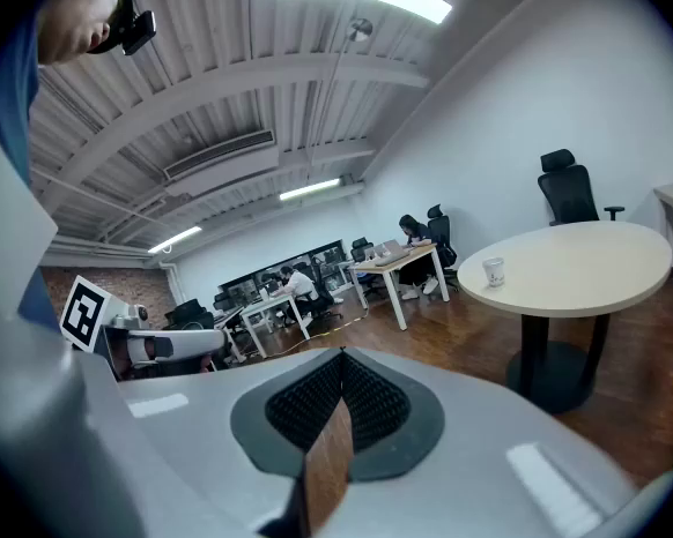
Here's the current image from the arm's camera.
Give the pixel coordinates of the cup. (494, 274)
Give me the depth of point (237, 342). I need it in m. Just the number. 3.16
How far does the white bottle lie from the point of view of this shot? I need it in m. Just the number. No white bottle in view
